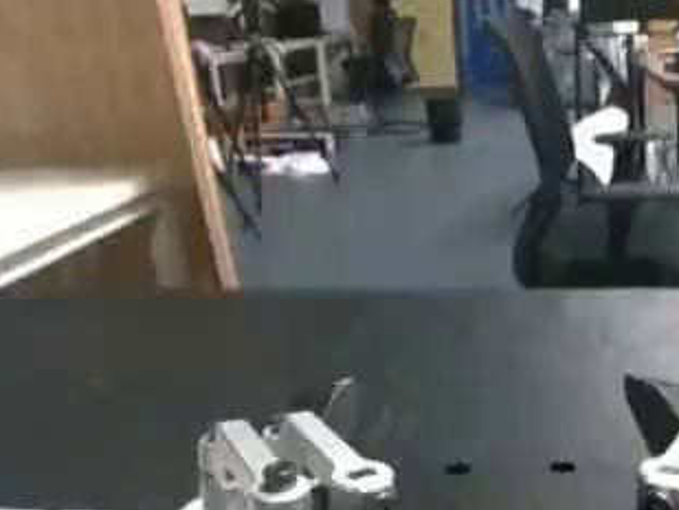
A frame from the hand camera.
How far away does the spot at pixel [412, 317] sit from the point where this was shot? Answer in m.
0.59 meters

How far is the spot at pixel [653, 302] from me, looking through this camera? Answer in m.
0.55 meters

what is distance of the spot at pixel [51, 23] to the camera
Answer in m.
1.55 meters

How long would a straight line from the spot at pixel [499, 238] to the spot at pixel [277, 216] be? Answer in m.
1.31 meters

